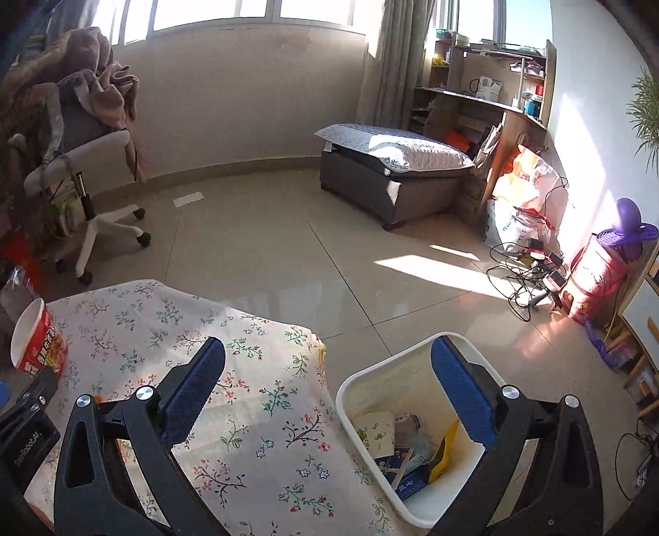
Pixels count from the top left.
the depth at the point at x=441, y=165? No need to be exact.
Approx. 97 cm
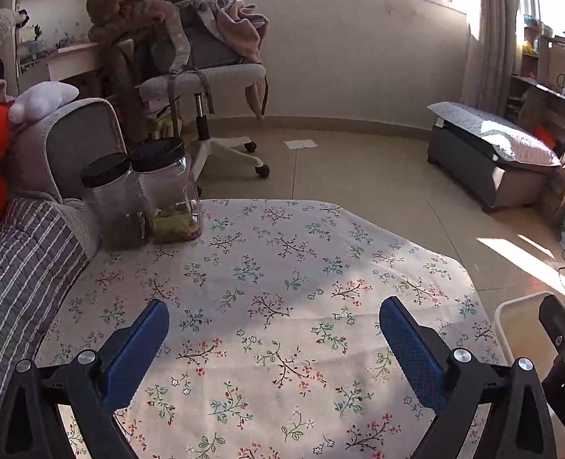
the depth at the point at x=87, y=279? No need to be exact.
Approx. 35 cm
